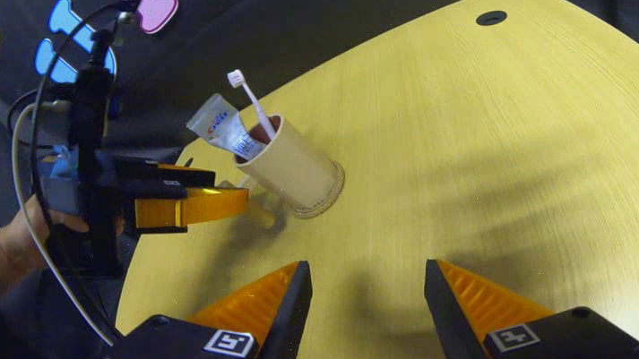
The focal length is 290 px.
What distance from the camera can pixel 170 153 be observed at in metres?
0.901

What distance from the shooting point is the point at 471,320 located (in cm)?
8.8

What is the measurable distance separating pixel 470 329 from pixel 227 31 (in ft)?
2.017

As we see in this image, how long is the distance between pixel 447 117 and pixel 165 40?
0.578 m

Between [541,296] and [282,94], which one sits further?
[282,94]

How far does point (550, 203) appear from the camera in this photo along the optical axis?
0.164m

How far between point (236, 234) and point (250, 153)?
6.60 inches

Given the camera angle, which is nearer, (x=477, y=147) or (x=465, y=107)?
(x=477, y=147)

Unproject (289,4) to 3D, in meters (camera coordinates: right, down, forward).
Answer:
(-0.067, -0.360, 0.439)

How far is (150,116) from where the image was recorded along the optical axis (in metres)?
0.703

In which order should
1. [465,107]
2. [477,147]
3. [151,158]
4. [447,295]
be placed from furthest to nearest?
1. [151,158]
2. [465,107]
3. [477,147]
4. [447,295]

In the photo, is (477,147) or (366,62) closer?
(477,147)

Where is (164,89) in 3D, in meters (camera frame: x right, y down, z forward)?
(-0.398, -0.238, 0.616)

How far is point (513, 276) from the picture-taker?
15.8 centimetres

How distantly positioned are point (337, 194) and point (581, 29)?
39.7cm

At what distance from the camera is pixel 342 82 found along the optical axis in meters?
0.477

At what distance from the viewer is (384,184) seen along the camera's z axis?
290mm

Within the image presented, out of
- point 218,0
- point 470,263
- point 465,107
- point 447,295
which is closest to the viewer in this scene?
point 447,295

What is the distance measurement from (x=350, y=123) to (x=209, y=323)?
13.58 inches

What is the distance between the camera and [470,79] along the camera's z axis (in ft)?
0.945

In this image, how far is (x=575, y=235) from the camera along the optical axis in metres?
0.138

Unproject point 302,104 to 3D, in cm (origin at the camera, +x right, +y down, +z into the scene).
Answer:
(-3.4, -15.9, 52.6)

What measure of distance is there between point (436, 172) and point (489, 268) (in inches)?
4.62
